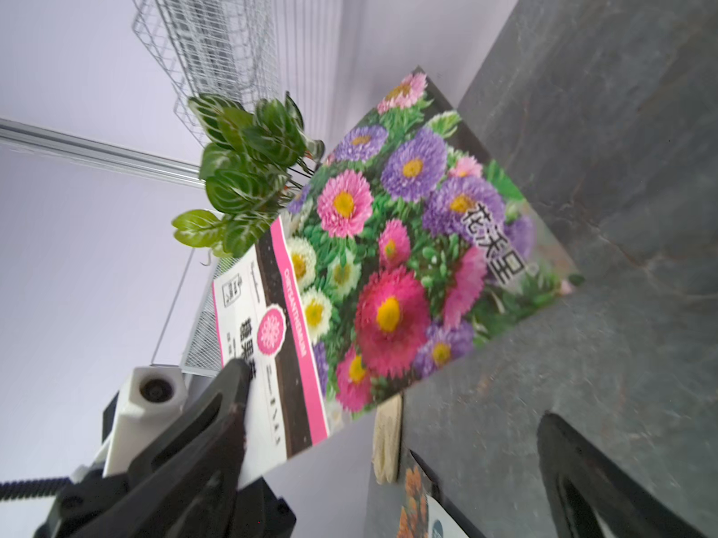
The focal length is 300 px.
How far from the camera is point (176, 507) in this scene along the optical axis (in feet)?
0.257

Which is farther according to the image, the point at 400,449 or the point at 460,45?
the point at 400,449

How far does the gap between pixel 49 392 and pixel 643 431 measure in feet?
2.743

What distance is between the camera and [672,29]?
0.429 ft

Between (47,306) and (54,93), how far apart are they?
1.202ft

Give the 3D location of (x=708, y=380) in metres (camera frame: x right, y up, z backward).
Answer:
(0.130, -0.039, -0.101)

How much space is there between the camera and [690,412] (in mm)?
105

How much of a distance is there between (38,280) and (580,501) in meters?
0.882

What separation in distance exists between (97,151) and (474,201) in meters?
0.853

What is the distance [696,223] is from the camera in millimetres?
111

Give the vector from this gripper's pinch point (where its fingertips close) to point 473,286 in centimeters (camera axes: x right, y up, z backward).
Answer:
(3.2, 4.2, -1.0)

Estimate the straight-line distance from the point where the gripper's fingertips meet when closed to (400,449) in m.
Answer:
0.393

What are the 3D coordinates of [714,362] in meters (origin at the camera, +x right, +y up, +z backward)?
(0.132, -0.032, -0.100)

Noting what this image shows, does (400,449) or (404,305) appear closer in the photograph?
(404,305)

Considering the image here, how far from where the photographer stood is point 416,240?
128 millimetres

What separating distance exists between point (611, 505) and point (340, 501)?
682 millimetres

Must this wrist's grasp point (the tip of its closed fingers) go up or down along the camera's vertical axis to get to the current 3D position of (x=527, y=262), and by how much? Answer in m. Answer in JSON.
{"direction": "up", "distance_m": 0.051}

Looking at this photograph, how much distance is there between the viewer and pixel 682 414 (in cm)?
10.7

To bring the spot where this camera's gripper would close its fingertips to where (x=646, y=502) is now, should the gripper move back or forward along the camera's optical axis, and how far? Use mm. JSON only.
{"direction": "back", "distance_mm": 43}

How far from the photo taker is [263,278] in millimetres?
207

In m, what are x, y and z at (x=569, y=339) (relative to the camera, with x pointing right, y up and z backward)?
(0.124, -0.038, -0.166)

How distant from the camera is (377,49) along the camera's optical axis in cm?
40.6

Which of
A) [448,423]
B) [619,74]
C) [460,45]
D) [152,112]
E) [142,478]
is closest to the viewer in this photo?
[619,74]

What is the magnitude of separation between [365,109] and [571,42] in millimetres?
343

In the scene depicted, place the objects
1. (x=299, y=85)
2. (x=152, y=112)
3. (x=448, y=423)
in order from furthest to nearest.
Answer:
(x=152, y=112) → (x=299, y=85) → (x=448, y=423)

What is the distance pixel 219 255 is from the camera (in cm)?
33.8

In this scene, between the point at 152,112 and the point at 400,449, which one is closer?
the point at 400,449
